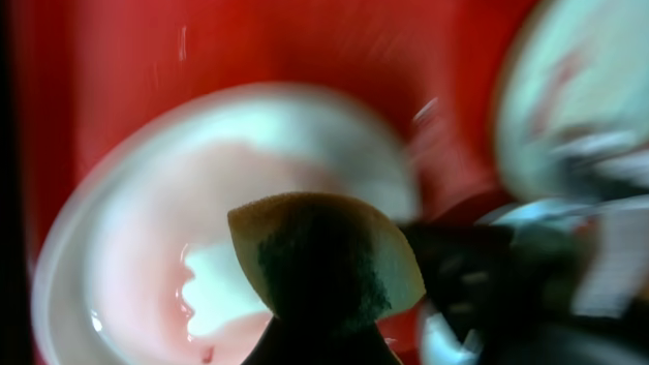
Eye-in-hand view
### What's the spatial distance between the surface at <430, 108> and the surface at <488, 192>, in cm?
9.8 cm or so.

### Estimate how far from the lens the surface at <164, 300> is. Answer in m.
About 0.179 m from the camera.

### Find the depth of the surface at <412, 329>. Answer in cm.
26.9 cm or so.

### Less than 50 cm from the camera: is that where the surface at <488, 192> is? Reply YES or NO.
YES

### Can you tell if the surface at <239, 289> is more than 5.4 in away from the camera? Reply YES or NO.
YES

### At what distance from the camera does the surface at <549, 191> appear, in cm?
Roughly 27.3 cm from the viewpoint.

